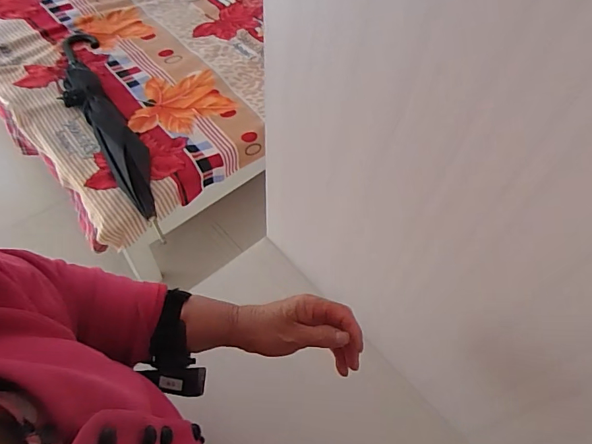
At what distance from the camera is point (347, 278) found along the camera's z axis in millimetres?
687

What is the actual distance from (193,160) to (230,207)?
353 mm

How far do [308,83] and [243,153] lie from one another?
0.904 metres

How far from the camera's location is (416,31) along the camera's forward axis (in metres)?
0.402

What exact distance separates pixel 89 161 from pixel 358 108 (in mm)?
1096

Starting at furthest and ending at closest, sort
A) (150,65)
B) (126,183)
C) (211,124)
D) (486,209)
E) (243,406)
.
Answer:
(150,65), (211,124), (126,183), (243,406), (486,209)

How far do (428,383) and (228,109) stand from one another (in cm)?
108.0

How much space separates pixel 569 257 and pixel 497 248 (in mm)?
60

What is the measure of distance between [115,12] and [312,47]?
62.65 inches

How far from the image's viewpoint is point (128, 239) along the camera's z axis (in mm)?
1251

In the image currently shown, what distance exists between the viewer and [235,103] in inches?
57.35

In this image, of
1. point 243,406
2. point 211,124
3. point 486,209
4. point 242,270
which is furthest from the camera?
point 211,124

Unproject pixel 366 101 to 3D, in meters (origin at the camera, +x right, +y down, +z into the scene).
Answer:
(0.078, -0.132, 0.495)

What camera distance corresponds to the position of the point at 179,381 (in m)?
0.463

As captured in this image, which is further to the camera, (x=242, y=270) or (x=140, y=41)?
(x=140, y=41)

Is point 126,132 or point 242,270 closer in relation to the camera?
point 242,270

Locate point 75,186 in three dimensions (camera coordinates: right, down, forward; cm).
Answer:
(-65.1, -10.6, 133.1)

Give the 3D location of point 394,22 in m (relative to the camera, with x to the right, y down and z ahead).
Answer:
(0.089, -0.181, 0.408)

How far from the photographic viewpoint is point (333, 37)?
0.463 m

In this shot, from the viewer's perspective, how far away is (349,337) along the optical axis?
446 millimetres

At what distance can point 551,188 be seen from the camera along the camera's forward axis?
0.303 meters

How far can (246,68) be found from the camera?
1543 mm
